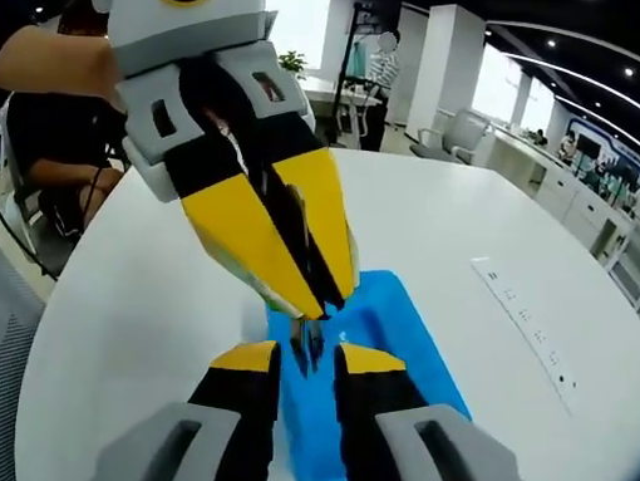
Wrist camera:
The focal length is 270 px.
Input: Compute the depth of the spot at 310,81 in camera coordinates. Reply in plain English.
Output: I'd estimate 9.1 feet.
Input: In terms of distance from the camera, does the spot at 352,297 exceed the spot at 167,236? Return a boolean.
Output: false
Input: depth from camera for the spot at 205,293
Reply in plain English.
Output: Roughly 0.8 feet from the viewpoint.
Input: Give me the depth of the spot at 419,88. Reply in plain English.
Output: Roughly 11.9 feet from the viewpoint.
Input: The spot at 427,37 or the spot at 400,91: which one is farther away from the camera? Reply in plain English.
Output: The spot at 400,91 lies farther out.
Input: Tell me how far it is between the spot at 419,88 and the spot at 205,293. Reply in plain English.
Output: ~15.0 feet
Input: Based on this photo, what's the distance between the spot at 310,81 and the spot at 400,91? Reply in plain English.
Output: About 7.0 feet apart.
